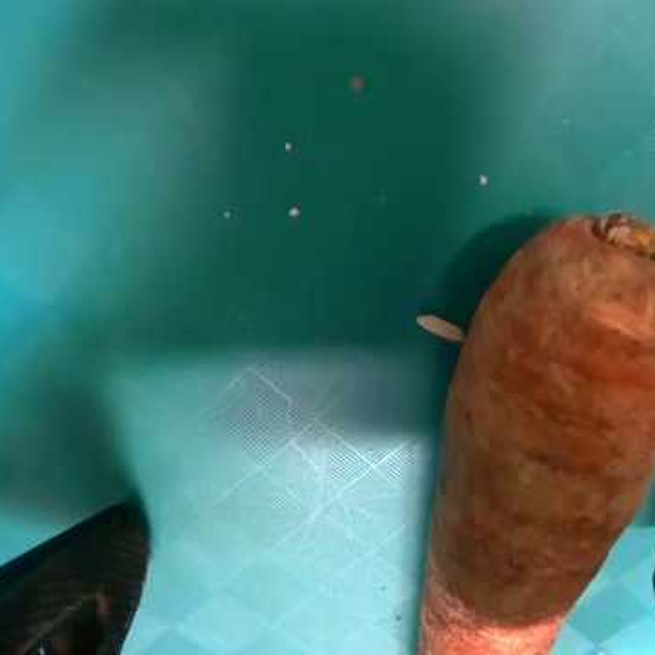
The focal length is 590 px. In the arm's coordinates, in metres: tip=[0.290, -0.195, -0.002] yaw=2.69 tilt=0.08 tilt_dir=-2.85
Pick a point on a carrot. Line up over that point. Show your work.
Carrot: pixel (581, 361)
Where the gripper would land: (397, 527)
Offset right in the image ≈ 0.015 m
Offset up in the image ≈ 0.044 m
Image right, in the arm's axes = (cos(yaw), sin(yaw)) = (cos(2.69), sin(2.69)) = (-0.900, 0.436)
Image up, in the arm's axes = (-sin(yaw), cos(yaw)) = (-0.436, -0.900)
Move = offset right × image right + offset up × image up = 0.015 × (-0.900, 0.436) + 0.044 × (-0.436, -0.900) = (-0.033, -0.033) m
Target = tip + move = (0.290, -0.195) + (-0.033, -0.033) = (0.257, -0.228) m
Distance to move = √((-0.033)² + (-0.033)²) = 0.047 m
Lined up before moving (within 0.02 m)? 0.047 ≥ 0.02, so no
